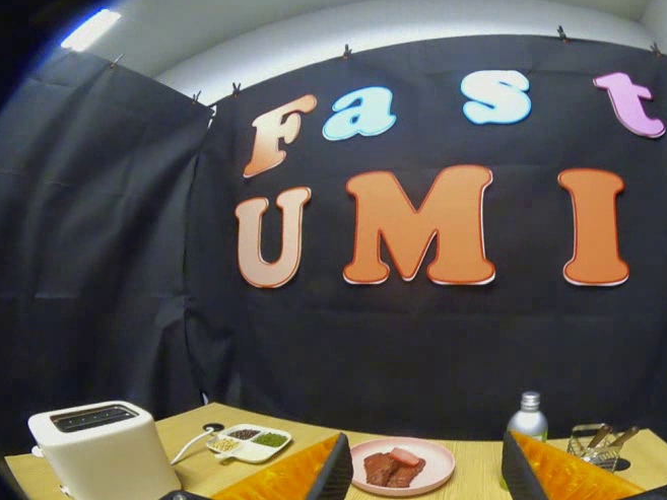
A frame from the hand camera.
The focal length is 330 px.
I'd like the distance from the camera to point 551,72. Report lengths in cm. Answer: 64.6 cm
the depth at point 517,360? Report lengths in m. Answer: 0.578 m
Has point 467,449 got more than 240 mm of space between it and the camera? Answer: yep
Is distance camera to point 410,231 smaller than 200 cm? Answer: yep
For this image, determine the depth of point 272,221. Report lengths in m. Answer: 1.005 m
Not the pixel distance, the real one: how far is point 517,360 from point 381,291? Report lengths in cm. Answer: 36.0 cm
